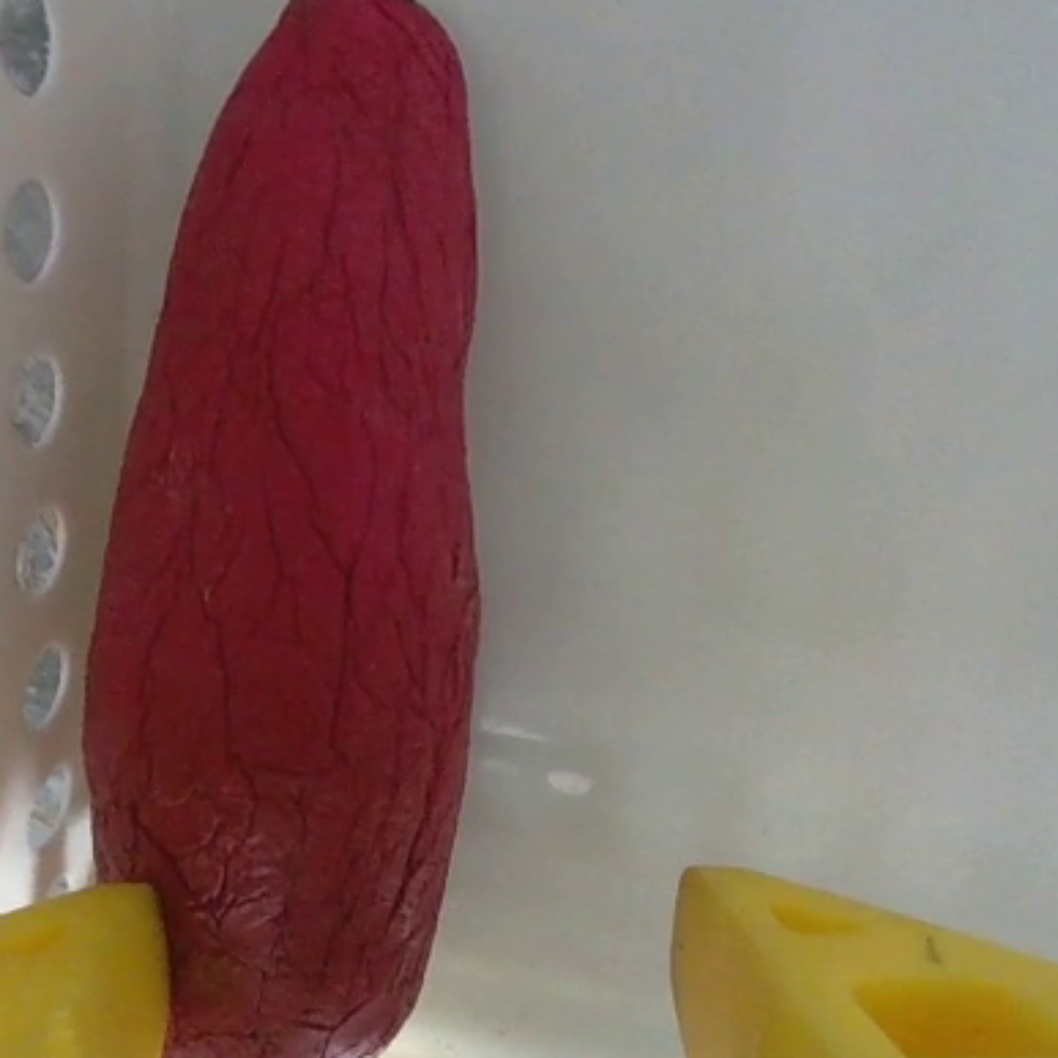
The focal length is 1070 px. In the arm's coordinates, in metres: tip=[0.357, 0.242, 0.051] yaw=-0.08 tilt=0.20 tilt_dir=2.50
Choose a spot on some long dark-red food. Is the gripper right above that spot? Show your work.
Long dark-red food: pixel (296, 548)
Where the gripper would land: (420, 924)
Gap right in the image ≈ -0.010 m
Gap up in the image ≈ 0.034 m
Image right, in the arm's axes = (cos(yaw), sin(yaw)) = (cos(-0.08), sin(-0.08)) = (0.997, -0.080)
Image up, in the arm's axes = (-sin(yaw), cos(yaw)) = (0.080, 0.997)
Move = gap right × image right + gap up × image up = -0.010 × (0.997, -0.080) + 0.034 × (0.080, 0.997) = (-0.007, 0.035) m
Goal = tip + move = (0.357, 0.242) + (-0.007, 0.035) = (0.350, 0.277) m
Distance to move = √((-0.007)² + 0.035²) = 0.036 m
Lined up (within 0.02 m)? 0.036 ≥ 0.02, so no
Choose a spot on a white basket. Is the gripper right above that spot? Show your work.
White basket: pixel (898, 272)
Where the gripper would land: (420, 924)
Gap right in the image ≈ 0.040 m
Gap up in the image ≈ 0.052 m
Image right, in the arm's axes = (cos(yaw), sin(yaw)) = (cos(-0.08), sin(-0.08)) = (0.997, -0.080)
Image up, in the arm's axes = (-sin(yaw), cos(yaw)) = (0.080, 0.997)
Move = gap right × image right + gap up × image up = 0.040 × (0.997, -0.080) + 0.052 × (0.080, 0.997) = (0.044, 0.049) m
Goal = tip + move = (0.357, 0.242) + (0.044, 0.049) = (0.401, 0.291) m
Distance to move = √(0.044² + 0.049²) = 0.066 m
Lined up (within 0.02 m)? 0.066 ≥ 0.02, so no
